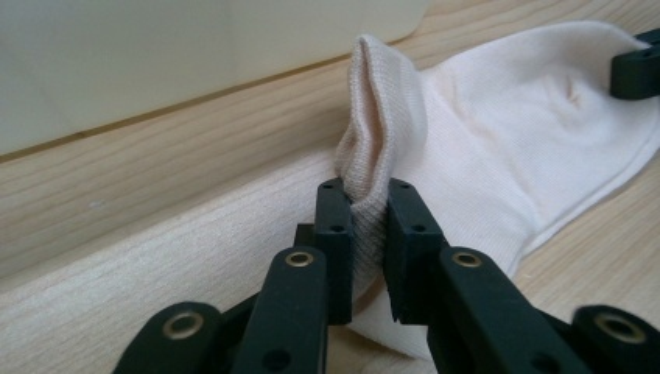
viewer distance to the sock at <498, 147> (inches)	5.4
depth to the spot at <338, 25> (inches)	5.5
d(the spot at <631, 139>, the sock at <498, 147>) (inches)	3.0
the spot at <313, 84> vs the spot at <252, 47> nearer camera	spot at <252, 47>
the spot at <399, 271> depth (inches)	3.0
